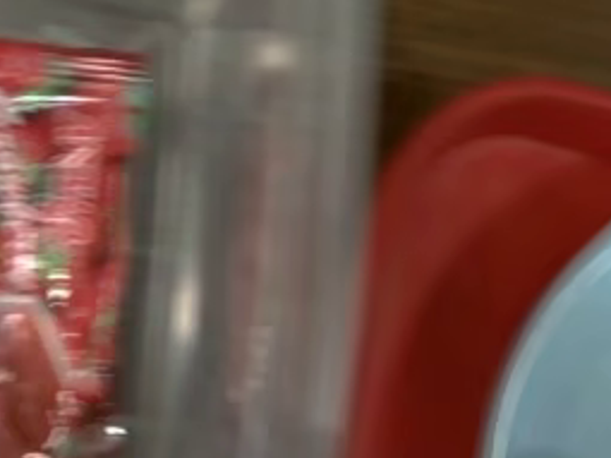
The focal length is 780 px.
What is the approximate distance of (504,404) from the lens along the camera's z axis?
229 mm

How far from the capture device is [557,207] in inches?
9.35

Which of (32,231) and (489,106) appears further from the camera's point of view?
(489,106)

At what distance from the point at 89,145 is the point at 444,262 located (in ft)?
0.351

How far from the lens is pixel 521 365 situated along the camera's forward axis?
0.229 m

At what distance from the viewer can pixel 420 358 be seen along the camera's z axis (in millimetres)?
225

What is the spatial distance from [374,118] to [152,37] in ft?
0.213

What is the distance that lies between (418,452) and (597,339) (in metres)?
0.063

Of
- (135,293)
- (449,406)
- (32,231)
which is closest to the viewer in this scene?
(32,231)

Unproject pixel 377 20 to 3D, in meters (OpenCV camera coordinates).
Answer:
(0.019, -0.057, 0.225)

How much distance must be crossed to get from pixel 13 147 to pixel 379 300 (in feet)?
0.351

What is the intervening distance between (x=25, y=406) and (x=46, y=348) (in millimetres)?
15

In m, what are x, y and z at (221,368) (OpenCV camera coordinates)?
(-0.023, 0.038, 0.211)

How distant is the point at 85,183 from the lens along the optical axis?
0.170m

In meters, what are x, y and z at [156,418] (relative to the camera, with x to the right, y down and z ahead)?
(-0.040, 0.051, 0.204)

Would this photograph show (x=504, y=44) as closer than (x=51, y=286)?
No

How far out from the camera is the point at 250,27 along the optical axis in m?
0.214

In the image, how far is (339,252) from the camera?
21.8 cm

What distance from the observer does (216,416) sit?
0.210m

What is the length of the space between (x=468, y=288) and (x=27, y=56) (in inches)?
5.31

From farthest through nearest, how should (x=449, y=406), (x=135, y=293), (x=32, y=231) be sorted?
1. (x=449, y=406)
2. (x=135, y=293)
3. (x=32, y=231)

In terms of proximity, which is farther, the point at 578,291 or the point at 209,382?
the point at 578,291

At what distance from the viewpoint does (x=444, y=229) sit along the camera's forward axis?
0.227 meters
